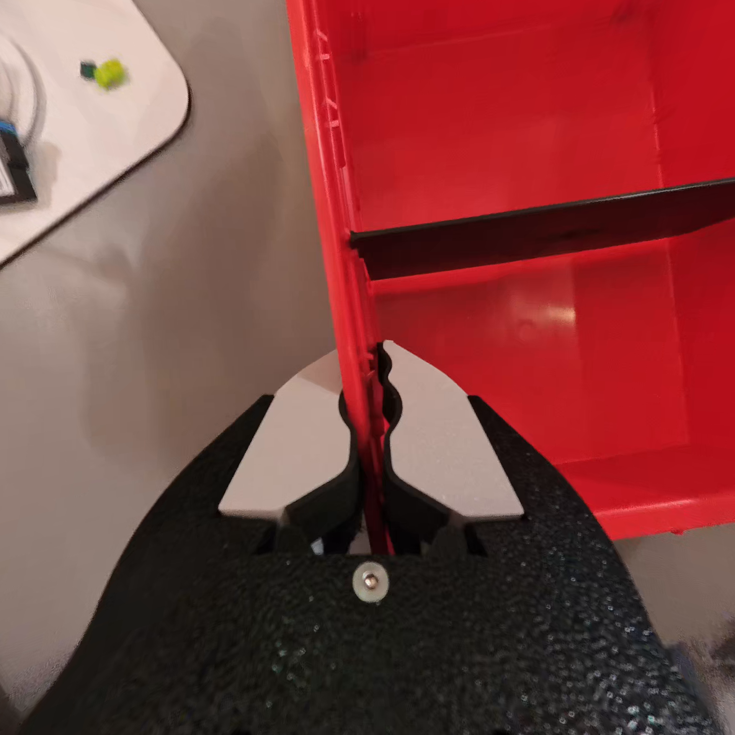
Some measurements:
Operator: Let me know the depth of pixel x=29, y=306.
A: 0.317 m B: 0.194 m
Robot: B
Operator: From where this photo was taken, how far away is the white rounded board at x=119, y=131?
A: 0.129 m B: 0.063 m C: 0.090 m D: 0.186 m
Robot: D
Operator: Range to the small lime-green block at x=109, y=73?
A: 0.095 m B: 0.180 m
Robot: B
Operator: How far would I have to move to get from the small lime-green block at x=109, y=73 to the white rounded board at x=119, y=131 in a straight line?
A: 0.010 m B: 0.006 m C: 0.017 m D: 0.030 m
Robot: D
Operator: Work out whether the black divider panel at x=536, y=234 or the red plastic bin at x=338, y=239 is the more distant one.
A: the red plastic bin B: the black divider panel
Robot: B
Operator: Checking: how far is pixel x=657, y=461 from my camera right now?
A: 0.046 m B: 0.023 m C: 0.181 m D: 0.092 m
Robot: C
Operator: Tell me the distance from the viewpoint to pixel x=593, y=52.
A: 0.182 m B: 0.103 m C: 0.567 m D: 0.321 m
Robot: A
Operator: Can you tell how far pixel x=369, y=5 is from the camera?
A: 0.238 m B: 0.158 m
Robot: B
